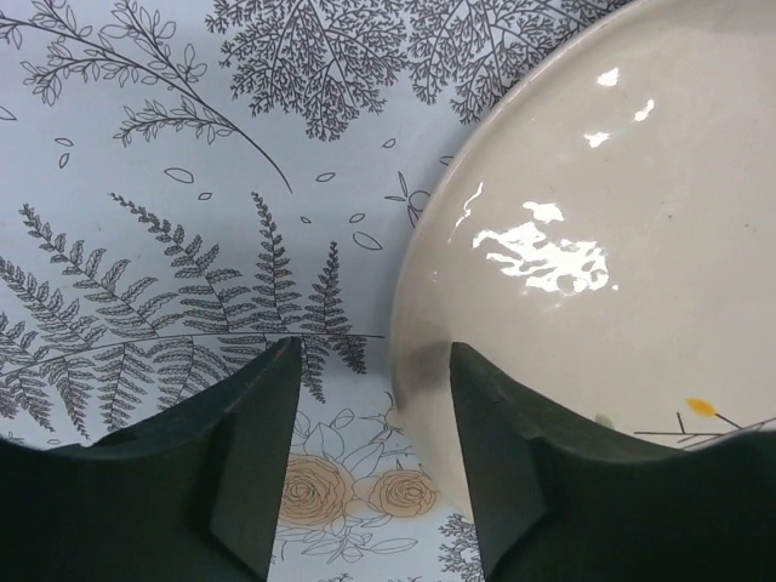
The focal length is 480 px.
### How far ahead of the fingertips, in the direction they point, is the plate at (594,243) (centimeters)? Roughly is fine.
3

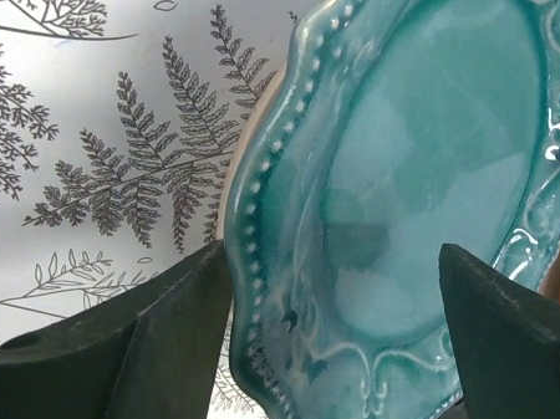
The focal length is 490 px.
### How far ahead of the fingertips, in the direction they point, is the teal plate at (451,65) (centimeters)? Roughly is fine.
6

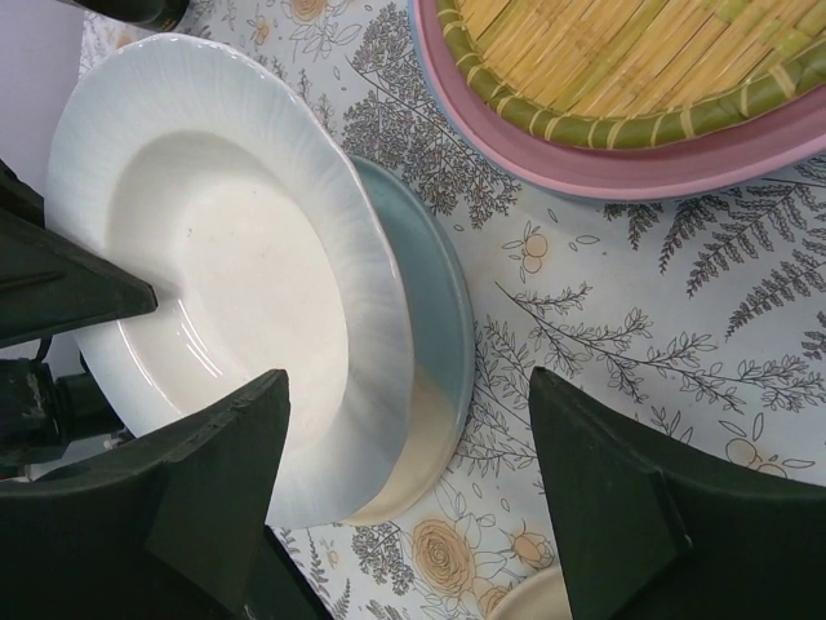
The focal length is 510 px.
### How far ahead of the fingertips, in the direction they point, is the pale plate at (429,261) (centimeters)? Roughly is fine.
9

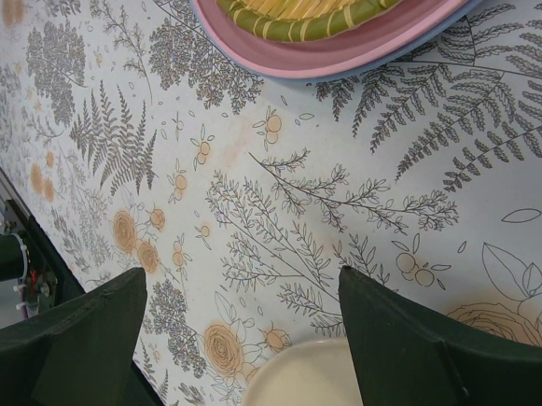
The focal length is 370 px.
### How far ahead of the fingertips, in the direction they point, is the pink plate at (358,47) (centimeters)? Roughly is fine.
6

